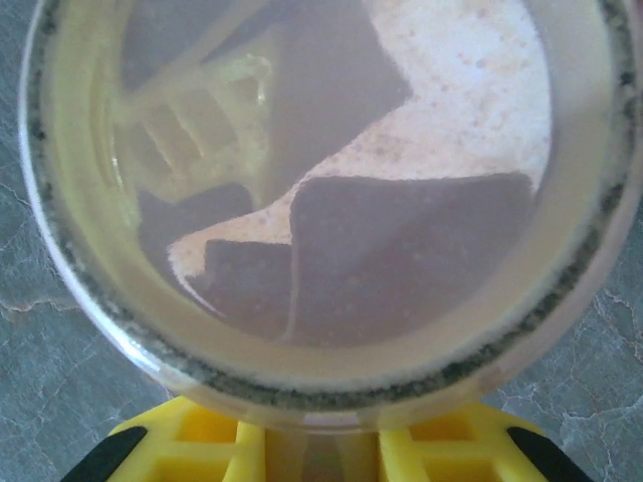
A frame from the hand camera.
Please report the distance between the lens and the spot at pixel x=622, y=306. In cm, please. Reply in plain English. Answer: The spot at pixel x=622, y=306 is at a depth of 15.5 centimetres.
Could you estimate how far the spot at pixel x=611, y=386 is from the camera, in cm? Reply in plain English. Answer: The camera is separated from the spot at pixel x=611, y=386 by 15.5 centimetres.
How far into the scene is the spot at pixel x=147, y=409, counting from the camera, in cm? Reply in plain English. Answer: From where the picture was taken, the spot at pixel x=147, y=409 is about 16.8 centimetres away.
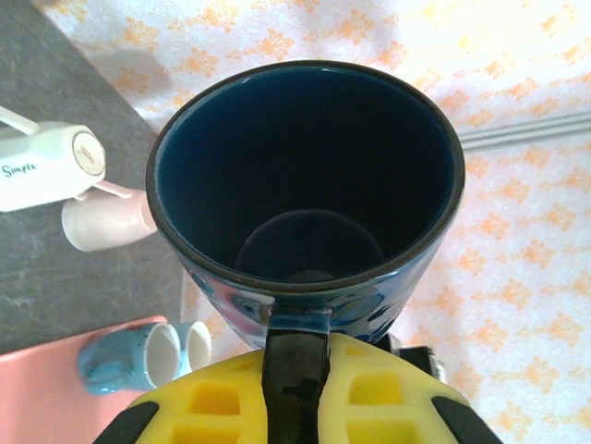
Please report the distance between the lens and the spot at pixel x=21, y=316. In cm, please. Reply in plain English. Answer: The spot at pixel x=21, y=316 is at a depth of 38.8 centimetres.
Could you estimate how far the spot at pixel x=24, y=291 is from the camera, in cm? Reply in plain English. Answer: The camera is separated from the spot at pixel x=24, y=291 by 39.5 centimetres.
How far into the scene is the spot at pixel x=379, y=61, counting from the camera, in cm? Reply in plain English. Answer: From where the picture was taken, the spot at pixel x=379, y=61 is about 60.6 centimetres away.
